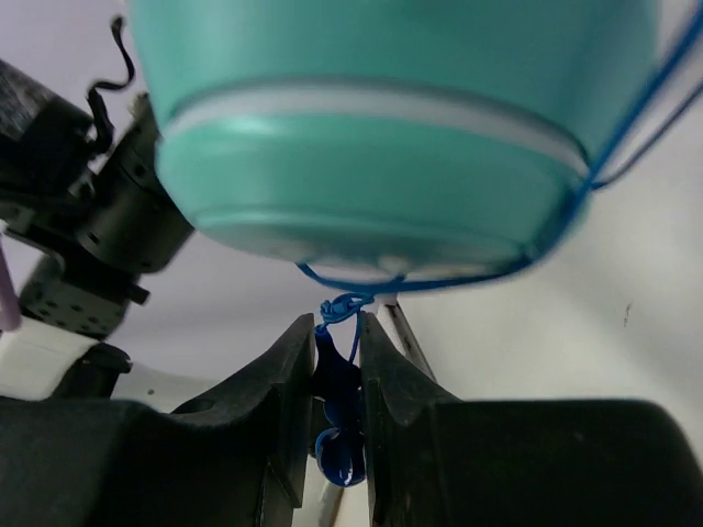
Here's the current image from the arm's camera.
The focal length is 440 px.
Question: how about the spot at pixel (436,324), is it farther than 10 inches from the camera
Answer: yes

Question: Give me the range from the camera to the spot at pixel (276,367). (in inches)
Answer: roughly 3.8 inches

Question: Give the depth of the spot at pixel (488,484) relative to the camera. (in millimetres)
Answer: roughly 30 millimetres

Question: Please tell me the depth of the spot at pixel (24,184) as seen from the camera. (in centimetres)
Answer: roughly 19.7 centimetres

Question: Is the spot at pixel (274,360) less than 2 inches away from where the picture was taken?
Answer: no

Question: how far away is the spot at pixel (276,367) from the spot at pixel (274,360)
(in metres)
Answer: roughly 0.005 metres

